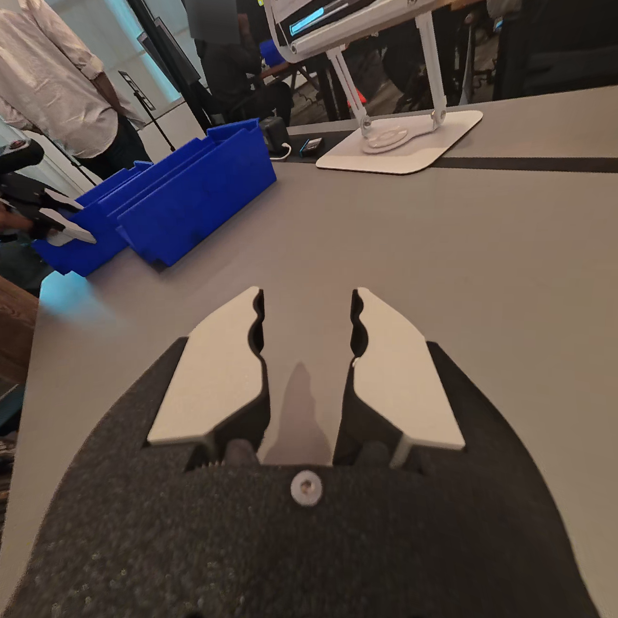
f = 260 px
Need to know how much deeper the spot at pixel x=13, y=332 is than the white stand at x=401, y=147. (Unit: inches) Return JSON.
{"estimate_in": 11.9}
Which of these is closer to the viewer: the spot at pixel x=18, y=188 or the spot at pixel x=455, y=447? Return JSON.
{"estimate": "spot at pixel x=455, y=447"}
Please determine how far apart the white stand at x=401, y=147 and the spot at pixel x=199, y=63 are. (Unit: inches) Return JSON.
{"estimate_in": 215.9}
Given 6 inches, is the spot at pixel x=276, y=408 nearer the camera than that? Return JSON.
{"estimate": false}
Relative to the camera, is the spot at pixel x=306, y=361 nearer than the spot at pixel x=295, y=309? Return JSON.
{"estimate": true}
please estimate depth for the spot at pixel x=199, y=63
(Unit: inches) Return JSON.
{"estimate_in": 160.4}
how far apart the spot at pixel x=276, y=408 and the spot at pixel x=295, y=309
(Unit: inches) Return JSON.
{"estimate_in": 3.9}
